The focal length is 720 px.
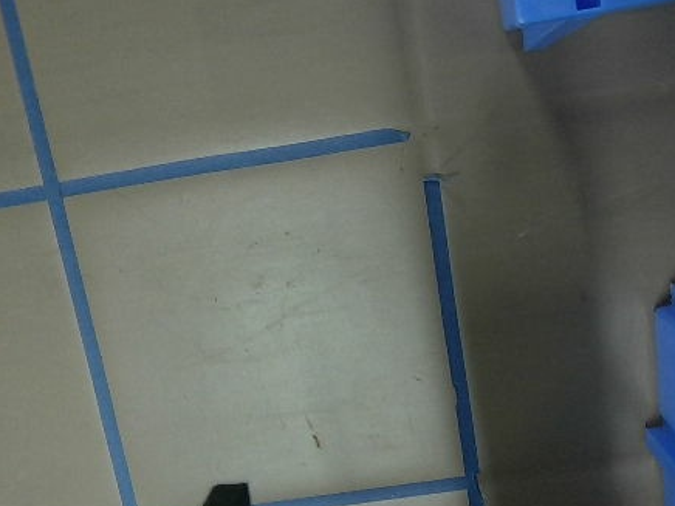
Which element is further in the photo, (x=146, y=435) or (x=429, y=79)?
(x=146, y=435)

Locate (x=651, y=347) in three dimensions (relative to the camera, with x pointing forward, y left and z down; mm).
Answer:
(448, -203, 61)

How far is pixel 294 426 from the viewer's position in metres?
0.48

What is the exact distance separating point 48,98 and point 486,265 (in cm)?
29.4

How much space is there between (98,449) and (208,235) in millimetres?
171

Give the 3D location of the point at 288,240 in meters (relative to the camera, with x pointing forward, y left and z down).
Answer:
(0.463, 0.031, -0.008)

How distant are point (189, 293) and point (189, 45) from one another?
15.5 centimetres

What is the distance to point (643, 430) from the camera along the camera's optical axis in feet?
1.50

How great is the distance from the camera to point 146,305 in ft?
1.58

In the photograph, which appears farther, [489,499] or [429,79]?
[489,499]

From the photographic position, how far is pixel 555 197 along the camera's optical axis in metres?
0.44

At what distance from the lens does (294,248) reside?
1.521 ft

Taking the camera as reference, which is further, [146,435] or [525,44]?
[146,435]

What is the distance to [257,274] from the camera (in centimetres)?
46.9

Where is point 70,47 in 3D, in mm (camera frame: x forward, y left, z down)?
(458, 163, -126)

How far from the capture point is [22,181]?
0.48 metres

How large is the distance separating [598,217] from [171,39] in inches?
11.23

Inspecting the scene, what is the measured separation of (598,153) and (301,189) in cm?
18.6

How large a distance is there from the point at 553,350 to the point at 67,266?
0.32m

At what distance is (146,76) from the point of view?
45.6 centimetres

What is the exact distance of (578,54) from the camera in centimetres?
42.3
